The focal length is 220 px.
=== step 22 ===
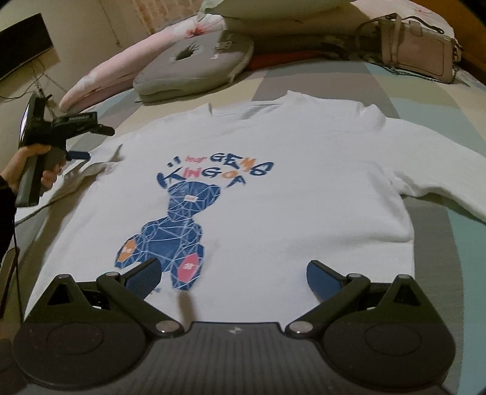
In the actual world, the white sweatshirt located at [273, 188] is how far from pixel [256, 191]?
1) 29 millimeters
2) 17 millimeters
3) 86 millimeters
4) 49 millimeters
2)
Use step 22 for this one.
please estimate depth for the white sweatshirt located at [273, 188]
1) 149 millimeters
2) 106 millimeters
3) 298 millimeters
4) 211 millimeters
4)
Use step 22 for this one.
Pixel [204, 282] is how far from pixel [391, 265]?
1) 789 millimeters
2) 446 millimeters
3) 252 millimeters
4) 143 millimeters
4)
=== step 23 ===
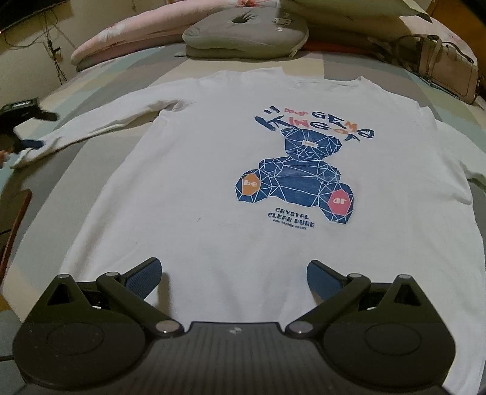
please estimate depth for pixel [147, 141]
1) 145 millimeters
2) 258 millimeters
2)
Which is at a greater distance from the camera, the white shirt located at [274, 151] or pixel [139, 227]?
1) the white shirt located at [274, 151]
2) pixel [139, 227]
1)
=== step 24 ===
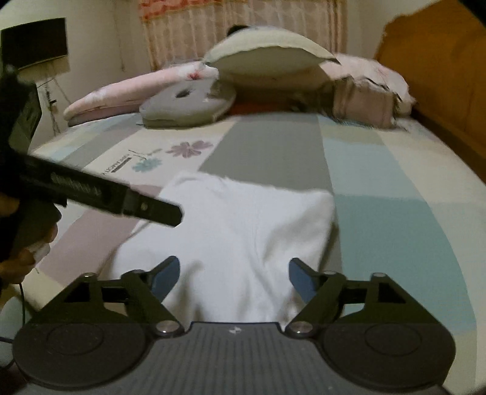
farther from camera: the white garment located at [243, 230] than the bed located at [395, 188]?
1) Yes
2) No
2)
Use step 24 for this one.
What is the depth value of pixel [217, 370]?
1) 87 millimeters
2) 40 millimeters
2)
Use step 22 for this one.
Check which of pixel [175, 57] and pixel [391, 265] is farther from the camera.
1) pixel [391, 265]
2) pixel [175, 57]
2)
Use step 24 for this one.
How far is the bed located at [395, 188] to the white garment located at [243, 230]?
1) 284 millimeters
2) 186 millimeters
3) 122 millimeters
1)
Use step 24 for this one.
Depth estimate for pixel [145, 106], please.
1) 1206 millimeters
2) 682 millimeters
2)
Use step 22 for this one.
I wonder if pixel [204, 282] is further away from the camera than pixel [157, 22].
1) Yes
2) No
2)
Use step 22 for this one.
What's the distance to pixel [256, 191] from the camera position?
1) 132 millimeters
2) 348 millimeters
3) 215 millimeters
3)
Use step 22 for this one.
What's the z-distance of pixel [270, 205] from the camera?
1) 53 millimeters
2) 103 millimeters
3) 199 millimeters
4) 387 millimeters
3)
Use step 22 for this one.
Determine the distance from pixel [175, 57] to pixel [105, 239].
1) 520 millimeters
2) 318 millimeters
1)
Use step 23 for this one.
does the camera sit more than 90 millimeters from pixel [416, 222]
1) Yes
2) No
1)
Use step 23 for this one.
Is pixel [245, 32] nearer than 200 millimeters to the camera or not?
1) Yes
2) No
2)
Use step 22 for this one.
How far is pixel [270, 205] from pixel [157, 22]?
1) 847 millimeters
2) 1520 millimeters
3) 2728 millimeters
3)
